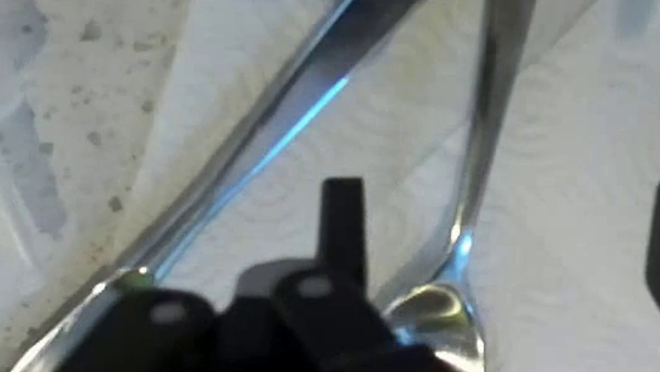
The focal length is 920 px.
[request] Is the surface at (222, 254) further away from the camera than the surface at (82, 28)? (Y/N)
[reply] Y
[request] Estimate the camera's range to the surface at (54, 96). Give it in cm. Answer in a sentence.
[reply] It's roughly 19.7 cm from the lens.
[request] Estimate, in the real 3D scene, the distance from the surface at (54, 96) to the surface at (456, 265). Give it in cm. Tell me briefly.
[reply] About 10.6 cm, straight-line.
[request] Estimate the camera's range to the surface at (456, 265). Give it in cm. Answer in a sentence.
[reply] I'd estimate 23.5 cm.
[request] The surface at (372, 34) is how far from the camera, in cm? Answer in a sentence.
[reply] It's 20.4 cm away.
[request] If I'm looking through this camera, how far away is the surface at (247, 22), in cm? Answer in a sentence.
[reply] It's roughly 19.8 cm from the lens.
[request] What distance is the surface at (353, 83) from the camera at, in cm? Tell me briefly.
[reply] 20.9 cm, roughly.
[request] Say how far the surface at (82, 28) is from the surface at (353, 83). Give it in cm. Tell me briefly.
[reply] approx 6.0 cm
